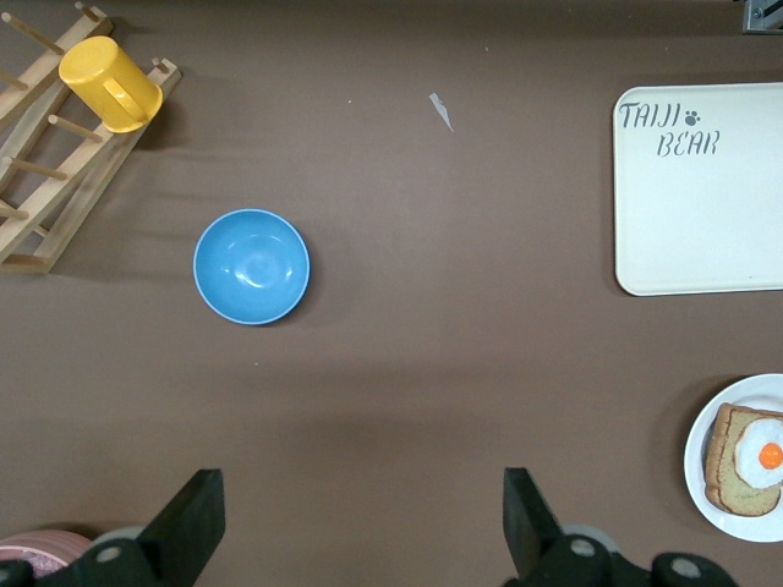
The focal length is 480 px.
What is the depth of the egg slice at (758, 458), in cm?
62.8
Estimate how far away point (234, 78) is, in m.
0.585
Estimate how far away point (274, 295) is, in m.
0.587
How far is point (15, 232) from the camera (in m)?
0.507
